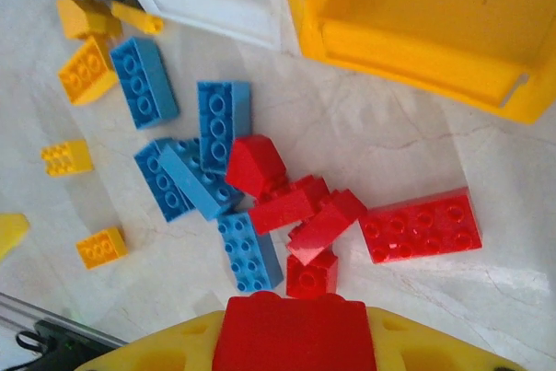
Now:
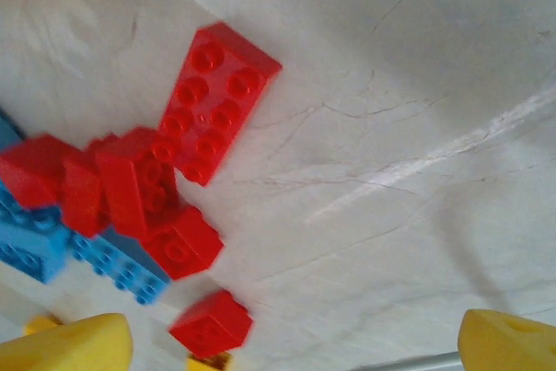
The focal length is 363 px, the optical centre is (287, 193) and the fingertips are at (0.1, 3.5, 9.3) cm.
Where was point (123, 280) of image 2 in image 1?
[241, 265]
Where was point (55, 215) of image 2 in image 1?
[232, 196]
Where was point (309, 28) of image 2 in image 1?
[518, 232]
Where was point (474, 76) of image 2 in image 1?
out of view
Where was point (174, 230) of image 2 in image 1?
[324, 270]
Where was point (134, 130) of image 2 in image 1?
[345, 191]
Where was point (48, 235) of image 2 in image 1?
[220, 204]
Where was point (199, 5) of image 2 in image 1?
[462, 170]
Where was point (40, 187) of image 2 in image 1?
[257, 182]
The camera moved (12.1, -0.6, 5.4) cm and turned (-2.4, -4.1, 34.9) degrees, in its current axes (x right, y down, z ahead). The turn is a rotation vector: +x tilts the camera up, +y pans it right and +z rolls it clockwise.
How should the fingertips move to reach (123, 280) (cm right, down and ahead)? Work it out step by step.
Same point in image 1: (241, 265)
Lens distortion: small
Corrected for the turn = (241, 265) rotated by (2.4, 4.1, -34.9) degrees = (310, 256)
Shift in x = 310 - 123 = 187 px
Pixels from centre = 310 - 287 = 23 px
Depth = (focal length * move right - pixels from centre * move ahead) / shift = (363 * 12.1 - 23 * 5.4) / 187 = (4392.3 - 124.2) / 187 = 4268.1 / 187 = 22.8 cm
Right of the camera = (x - centre x) * depth / focal length = (123 - 287) * 22.8 / 363 = -10.3 cm
Down from the camera = (y - centre y) * depth / focal length = (280 - 193) * 22.8 / 363 = 5.5 cm
Offset = (right, down, depth) - fingertips = (-10.3, 5.5, 22.8) - (0.1, 3.5, 9.3) = (-10.4, 2.0, 13.5) cm
Between the fingers? no
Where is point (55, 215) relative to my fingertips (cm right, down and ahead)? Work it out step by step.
Same point in image 1: (232, 196)
Lens distortion: small
Corrected for the turn = (232, 196) rotated by (2.4, 4.1, -34.9) degrees = (264, 205)
Shift in x = 264 - 55 = 209 px
Pixels from centre = 264 - 287 = -23 px
Depth = (focal length * move right - pixels from centre * move ahead) / shift = (363 * 12.1 - (-23) * 5.4) / 209 = (4392.3 - (-124.2)) / 209 = 4516.5 / 209 = 21.6 cm
Right of the camera: about -14.0 cm
Down from the camera: about 1.3 cm
Offset = (right, down, depth) - fingertips = (-14.0, 1.3, 21.6) - (0.1, 3.5, 9.3) = (-14.1, -2.2, 12.3) cm
Between the fingers? no
